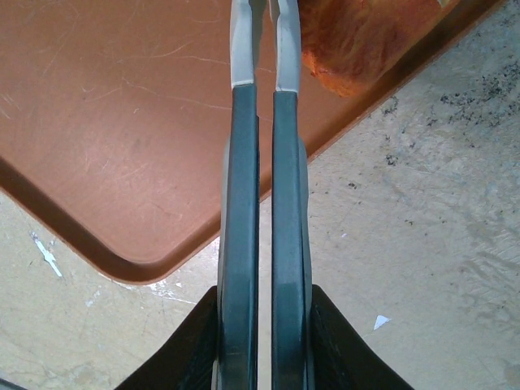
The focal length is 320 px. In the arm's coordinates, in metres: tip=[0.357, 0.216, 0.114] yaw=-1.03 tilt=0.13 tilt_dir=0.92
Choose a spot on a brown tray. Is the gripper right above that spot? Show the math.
Brown tray: at (116, 93)
Where the gripper would land: (265, 301)
Error right in the picture ≈ -0.087 m
Error up in the picture ≈ 0.056 m
Picture right, in the arm's axes = (cos(yaw), sin(yaw)) = (cos(-1.03), sin(-1.03)) = (0.515, -0.857)
Picture up, in the arm's axes = (-sin(yaw), cos(yaw)) = (0.857, 0.515)
Move = error right * picture right + error up * picture up = -0.087 * (0.515, -0.857) + 0.056 * (0.857, 0.515) = (0.003, 0.103) m
New position = tip + move = (0.357, 0.216) + (0.003, 0.103) = (0.360, 0.319) m
Distance to move = sqrt(0.003^2 + 0.103^2) = 0.103 m
Lined up (within 0.02 m)? 0.103 >= 0.02, so no
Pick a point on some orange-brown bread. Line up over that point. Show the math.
Orange-brown bread: at (354, 40)
Where the gripper would land: (265, 301)
Error right in the picture ≈ 0.035 m
Error up in the picture ≈ 0.077 m
Picture right, in the arm's axes = (cos(yaw), sin(yaw)) = (cos(-1.03), sin(-1.03)) = (0.515, -0.857)
Picture up, in the arm's axes = (-sin(yaw), cos(yaw)) = (0.857, 0.515)
Move = error right * picture right + error up * picture up = 0.035 * (0.515, -0.857) + 0.077 * (0.857, 0.515) = (0.084, 0.010) m
New position = tip + move = (0.357, 0.216) + (0.084, 0.010) = (0.441, 0.226) m
Distance to move = sqrt(0.084^2 + 0.010^2) = 0.085 m
Lined up already (within 0.02 m)? 0.085 >= 0.02, so no
